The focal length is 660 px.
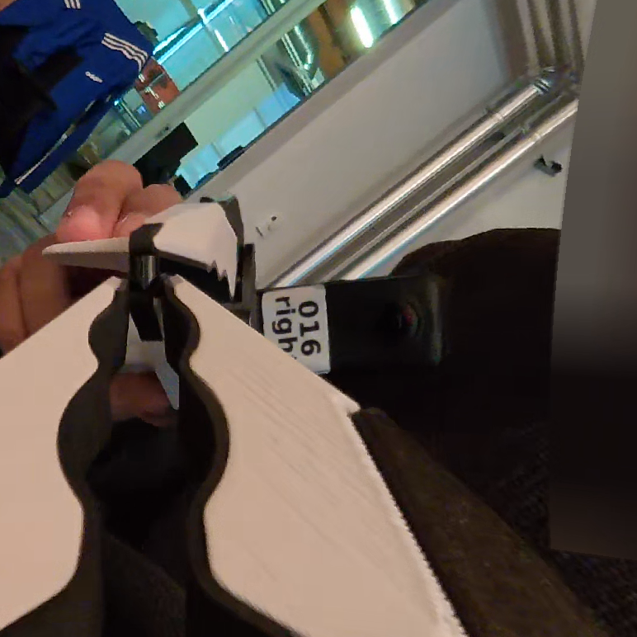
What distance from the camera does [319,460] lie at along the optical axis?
3.52 inches

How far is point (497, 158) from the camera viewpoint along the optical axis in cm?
335.9

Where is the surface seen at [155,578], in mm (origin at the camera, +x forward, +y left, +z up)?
(268, 70, -110)

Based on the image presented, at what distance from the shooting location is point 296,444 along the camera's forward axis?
0.09 metres

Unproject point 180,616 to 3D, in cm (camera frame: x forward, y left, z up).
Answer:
(25.0, 5.5, -11.7)

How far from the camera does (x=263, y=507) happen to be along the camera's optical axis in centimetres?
8.0

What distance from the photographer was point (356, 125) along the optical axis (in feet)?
11.12

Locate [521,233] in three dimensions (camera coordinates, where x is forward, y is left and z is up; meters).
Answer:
(0.408, -0.104, 0.045)

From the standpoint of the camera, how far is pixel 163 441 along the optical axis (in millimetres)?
361

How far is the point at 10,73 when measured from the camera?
2.16m

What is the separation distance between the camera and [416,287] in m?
0.29

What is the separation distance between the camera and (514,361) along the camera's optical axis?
0.33 meters
